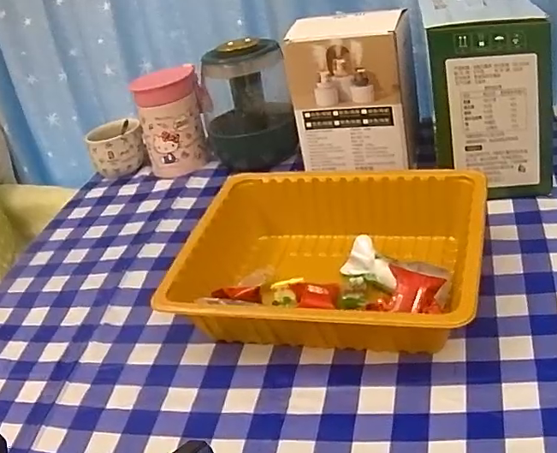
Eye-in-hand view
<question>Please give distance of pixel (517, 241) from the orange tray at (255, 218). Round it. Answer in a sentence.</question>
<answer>They're about 27 cm apart.</answer>
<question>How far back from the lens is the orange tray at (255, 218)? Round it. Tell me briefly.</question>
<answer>About 69 cm.</answer>
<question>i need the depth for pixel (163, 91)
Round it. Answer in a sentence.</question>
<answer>I'd say 85 cm.</answer>
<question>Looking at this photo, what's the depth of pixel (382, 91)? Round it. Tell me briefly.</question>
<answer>Around 72 cm.</answer>
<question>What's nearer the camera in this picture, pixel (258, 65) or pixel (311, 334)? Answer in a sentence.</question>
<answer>The nearer one is pixel (311, 334).</answer>
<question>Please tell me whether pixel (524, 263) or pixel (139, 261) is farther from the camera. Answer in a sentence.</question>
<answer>Pixel (139, 261) lies farther out.</answer>
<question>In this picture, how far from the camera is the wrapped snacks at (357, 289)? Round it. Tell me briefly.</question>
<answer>Around 57 cm.</answer>
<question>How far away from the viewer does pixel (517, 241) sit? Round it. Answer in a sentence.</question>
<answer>That's 60 cm.</answer>
